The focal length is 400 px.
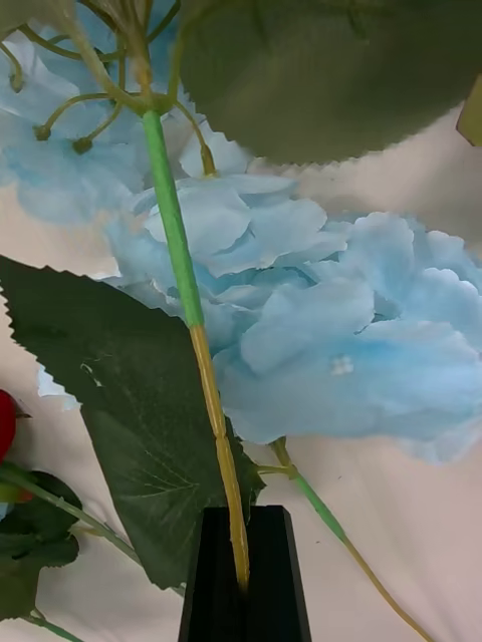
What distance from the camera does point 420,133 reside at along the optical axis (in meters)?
0.13

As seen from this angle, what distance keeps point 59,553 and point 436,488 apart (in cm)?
24.3

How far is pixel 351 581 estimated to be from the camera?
8.78 inches

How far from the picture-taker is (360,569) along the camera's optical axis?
0.22 m

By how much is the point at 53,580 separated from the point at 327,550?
24.8cm

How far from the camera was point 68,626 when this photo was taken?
355 mm

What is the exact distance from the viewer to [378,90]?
4.94 inches

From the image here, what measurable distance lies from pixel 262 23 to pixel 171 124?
0.04 metres

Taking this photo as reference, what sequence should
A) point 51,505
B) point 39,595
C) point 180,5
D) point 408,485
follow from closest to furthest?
point 180,5 → point 408,485 → point 51,505 → point 39,595

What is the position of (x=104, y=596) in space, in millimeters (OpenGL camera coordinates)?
(-105, -220, -313)

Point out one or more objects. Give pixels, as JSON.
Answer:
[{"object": "stem", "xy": [215, 421]}]

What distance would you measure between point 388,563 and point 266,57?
242mm

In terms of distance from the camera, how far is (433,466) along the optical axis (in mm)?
177

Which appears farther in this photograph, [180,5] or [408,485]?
[408,485]

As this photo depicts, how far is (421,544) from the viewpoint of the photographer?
197 mm

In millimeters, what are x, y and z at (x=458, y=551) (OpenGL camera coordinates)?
(110, -113, -192)

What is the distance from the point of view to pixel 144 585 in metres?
0.29

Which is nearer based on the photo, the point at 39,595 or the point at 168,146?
the point at 168,146
